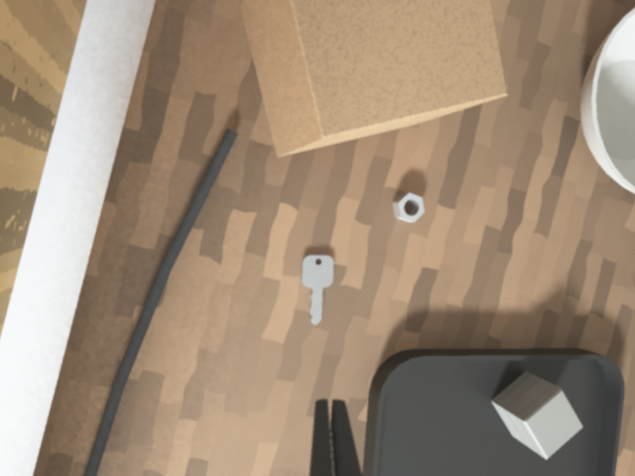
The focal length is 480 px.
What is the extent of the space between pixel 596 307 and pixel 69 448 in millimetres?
355

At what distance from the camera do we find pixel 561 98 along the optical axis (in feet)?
1.09

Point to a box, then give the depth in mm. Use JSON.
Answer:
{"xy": [368, 64], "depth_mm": 197}

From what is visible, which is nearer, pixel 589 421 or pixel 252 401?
pixel 252 401

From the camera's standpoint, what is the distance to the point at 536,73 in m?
0.33

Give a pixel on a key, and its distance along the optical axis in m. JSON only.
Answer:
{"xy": [317, 281], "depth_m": 0.288}

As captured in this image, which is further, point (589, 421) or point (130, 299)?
point (589, 421)

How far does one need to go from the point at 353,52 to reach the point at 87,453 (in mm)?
250

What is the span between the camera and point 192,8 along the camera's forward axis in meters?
0.26

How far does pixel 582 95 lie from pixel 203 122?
235 millimetres

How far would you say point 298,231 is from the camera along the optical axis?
0.29 metres

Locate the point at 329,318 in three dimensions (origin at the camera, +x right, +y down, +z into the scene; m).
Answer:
(0.007, 0.050, 0.296)

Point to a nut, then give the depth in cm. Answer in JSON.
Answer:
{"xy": [415, 210], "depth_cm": 30.2}

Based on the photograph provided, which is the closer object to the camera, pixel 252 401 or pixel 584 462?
pixel 252 401

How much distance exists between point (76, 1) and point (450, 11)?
925 millimetres

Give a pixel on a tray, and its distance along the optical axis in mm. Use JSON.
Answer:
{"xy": [463, 424], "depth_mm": 326}

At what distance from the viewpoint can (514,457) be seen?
0.34m

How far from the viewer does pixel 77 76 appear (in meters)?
0.96

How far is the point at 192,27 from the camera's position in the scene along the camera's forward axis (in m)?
0.26

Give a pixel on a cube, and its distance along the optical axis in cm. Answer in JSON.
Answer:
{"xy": [537, 414], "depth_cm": 30.2}

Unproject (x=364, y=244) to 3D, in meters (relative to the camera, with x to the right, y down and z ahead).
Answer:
(0.029, 0.004, 0.299)

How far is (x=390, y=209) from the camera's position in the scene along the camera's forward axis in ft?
0.99
